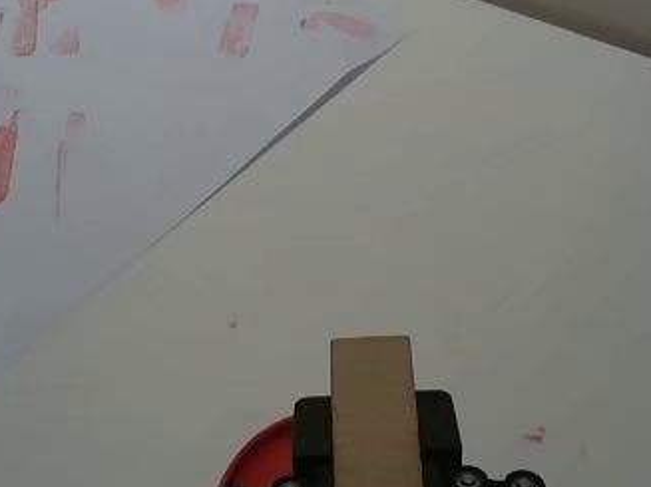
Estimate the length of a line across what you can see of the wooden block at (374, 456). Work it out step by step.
Physical span ≈ 1.6 cm
Opposite edges: (335, 458), (418, 455)
Span in pixels = √((418 − 335)² + (458 − 455)²) = 83 px
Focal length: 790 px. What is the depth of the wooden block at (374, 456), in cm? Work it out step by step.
Depth = focal length × physical span / span in pixels = 790 × 1.6 / 83 = 15.2 cm
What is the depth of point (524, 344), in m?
0.274
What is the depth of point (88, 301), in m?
0.262
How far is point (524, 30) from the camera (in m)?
0.380
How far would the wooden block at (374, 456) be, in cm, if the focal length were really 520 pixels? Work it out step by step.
Depth = focal length × physical span / span in pixels = 520 × 1.6 / 83 = 10.0 cm
